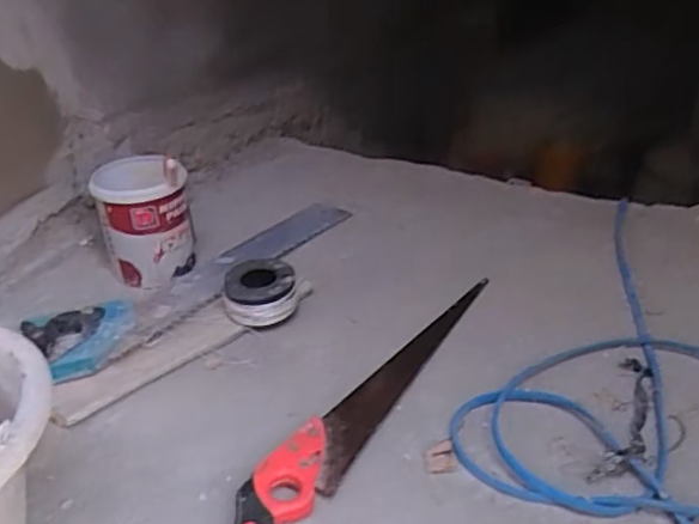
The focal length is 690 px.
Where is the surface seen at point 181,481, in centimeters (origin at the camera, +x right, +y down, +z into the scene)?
(-14.7, 19.3, 61.3)

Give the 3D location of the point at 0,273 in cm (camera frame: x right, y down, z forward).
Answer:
(-42.9, 1.4, 87.1)

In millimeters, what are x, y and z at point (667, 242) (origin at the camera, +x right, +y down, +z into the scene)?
(459, -29, 967)

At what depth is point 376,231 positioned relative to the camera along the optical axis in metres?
1.000

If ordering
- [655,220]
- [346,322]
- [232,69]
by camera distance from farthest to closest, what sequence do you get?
[232,69]
[655,220]
[346,322]

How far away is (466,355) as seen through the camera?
0.750m

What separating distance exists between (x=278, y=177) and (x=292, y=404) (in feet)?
1.886

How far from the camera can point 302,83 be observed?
53.97 inches

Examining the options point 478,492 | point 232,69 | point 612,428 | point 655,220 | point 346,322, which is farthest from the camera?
point 232,69

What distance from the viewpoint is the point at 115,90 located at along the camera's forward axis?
0.936m

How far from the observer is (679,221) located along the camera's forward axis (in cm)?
101.1

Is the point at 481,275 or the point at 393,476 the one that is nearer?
the point at 393,476

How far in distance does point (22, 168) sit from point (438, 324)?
0.535 meters

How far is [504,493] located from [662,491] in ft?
0.435

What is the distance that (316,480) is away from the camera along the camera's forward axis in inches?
23.17

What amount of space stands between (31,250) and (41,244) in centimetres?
1.4

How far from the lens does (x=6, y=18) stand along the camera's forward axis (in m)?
0.783

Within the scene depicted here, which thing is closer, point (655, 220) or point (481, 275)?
point (481, 275)

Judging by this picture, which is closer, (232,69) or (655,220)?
(655,220)

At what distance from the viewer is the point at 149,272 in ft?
2.833

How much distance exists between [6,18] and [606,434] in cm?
77.3

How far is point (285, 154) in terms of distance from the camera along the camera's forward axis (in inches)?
49.23

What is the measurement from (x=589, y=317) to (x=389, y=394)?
0.277m
